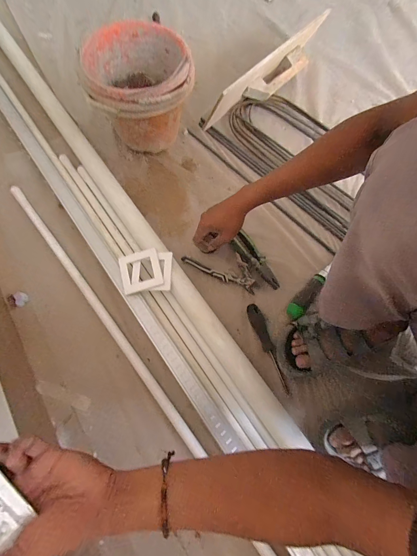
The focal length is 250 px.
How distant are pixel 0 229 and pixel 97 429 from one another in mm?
557

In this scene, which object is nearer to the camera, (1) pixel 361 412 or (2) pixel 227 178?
(1) pixel 361 412

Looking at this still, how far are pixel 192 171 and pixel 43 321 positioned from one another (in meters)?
0.525

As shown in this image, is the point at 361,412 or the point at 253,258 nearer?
the point at 361,412

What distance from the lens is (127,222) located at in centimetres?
61.9

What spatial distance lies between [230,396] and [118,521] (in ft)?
0.902

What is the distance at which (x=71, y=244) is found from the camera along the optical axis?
618mm

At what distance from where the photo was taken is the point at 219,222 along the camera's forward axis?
498 mm

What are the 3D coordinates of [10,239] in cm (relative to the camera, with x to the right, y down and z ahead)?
(-51.4, -9.9, 66.3)

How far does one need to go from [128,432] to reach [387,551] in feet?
1.395

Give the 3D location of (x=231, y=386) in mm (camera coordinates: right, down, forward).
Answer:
(46, 215, 505)

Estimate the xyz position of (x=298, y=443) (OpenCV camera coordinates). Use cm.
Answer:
(16.0, 29.4, 45.3)

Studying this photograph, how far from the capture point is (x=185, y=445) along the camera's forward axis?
0.476 m

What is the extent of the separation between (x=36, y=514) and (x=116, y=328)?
12.75 inches

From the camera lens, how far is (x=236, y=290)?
1.920 ft

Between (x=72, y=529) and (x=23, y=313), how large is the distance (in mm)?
449

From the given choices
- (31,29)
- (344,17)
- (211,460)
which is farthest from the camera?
(344,17)

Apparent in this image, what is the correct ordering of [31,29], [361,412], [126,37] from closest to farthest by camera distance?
[361,412], [126,37], [31,29]

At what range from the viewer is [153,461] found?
47.2cm

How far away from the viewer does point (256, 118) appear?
0.752 meters

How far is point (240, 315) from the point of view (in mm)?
572

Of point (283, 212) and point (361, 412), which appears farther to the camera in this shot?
point (283, 212)

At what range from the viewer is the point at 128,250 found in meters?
0.597
